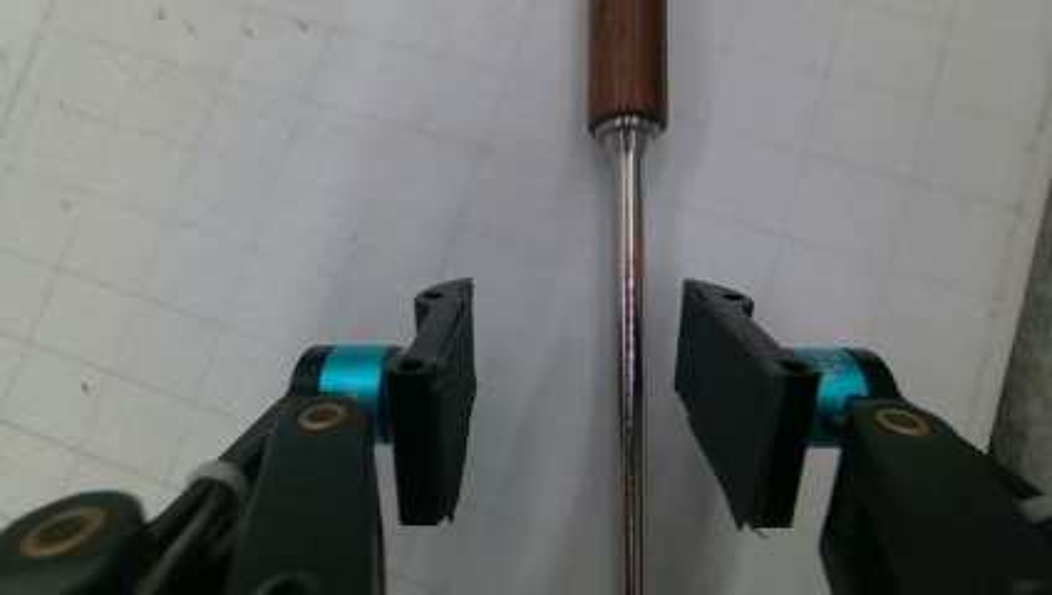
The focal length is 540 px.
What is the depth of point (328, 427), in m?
0.063
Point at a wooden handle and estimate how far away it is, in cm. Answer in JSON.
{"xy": [626, 30], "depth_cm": 11.2}
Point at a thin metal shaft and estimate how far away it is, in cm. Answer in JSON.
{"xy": [626, 132], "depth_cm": 11.1}
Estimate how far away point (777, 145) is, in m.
0.123
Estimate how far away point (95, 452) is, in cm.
12.8
